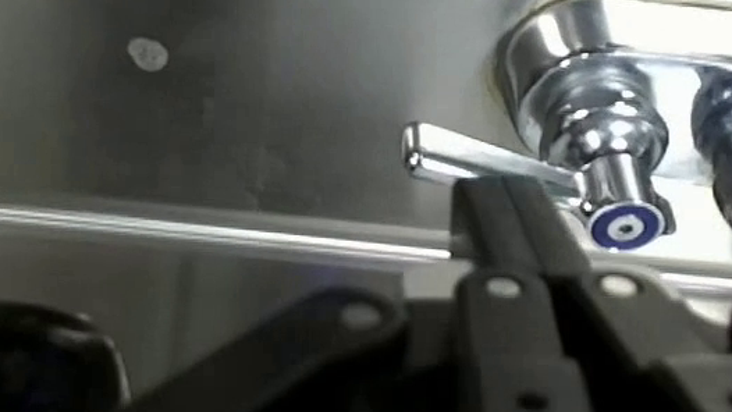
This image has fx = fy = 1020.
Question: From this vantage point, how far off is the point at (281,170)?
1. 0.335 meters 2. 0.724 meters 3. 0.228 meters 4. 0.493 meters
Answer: 1

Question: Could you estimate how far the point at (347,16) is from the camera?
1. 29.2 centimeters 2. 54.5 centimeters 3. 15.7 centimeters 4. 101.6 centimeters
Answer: 1

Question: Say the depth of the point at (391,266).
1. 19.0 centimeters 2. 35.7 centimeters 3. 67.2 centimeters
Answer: 2

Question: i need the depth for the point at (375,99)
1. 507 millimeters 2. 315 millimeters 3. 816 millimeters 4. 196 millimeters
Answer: 2

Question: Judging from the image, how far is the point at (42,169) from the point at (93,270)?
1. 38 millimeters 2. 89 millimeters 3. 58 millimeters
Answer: 1

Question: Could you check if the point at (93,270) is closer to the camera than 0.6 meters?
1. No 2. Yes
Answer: 2

